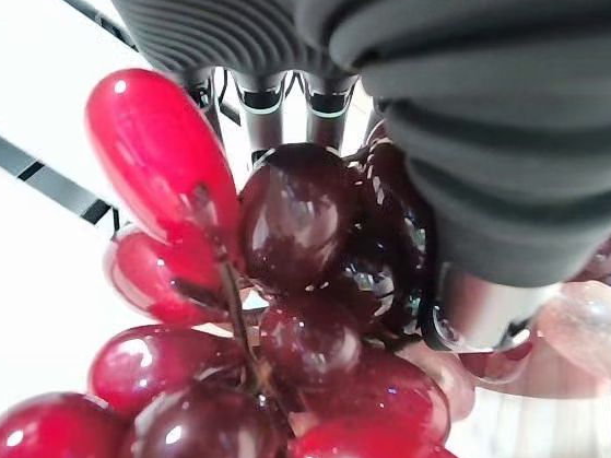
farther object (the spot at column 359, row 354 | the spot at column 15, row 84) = spot at column 15, row 84
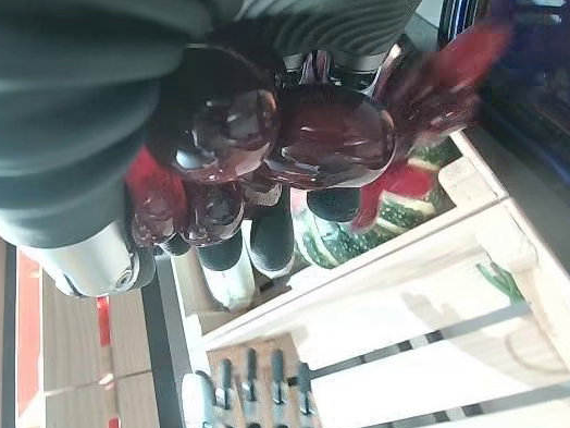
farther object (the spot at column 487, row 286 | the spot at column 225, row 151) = spot at column 487, row 286
